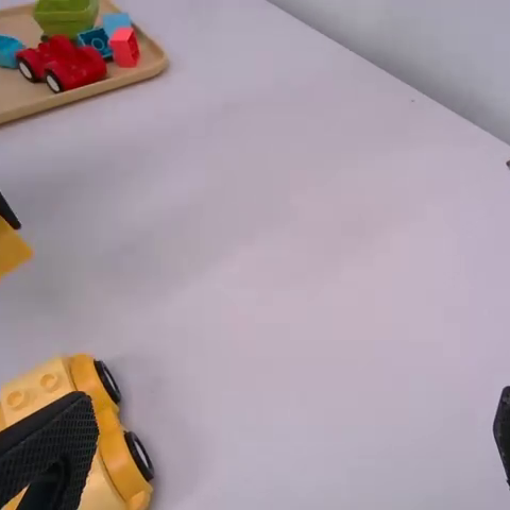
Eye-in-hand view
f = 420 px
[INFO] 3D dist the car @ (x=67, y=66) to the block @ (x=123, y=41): 67mm
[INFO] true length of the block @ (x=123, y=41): 42mm
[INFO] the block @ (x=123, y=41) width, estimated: 29mm
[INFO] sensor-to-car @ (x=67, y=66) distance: 439mm
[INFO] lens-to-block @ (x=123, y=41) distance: 461mm
